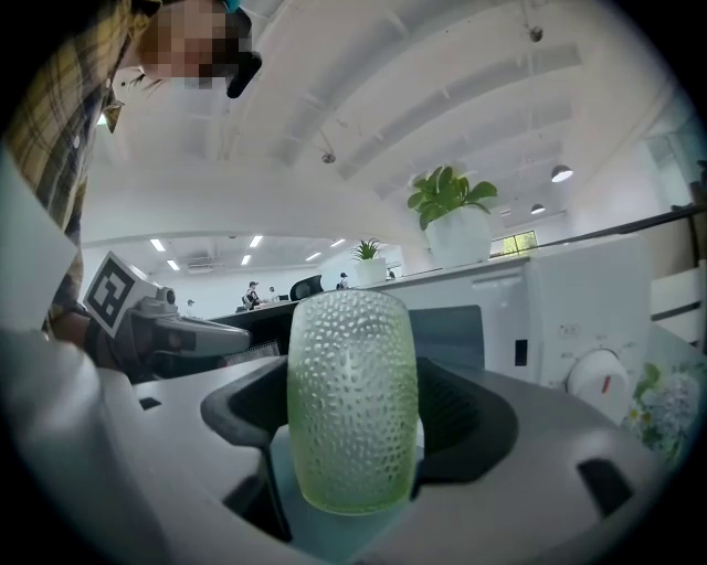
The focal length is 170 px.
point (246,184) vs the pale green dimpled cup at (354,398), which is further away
point (246,184)

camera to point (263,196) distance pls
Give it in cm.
241 centimeters

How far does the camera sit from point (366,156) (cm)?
289 centimeters

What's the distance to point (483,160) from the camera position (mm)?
2651 millimeters

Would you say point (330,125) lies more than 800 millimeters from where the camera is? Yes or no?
yes

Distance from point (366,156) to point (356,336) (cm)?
378 centimeters

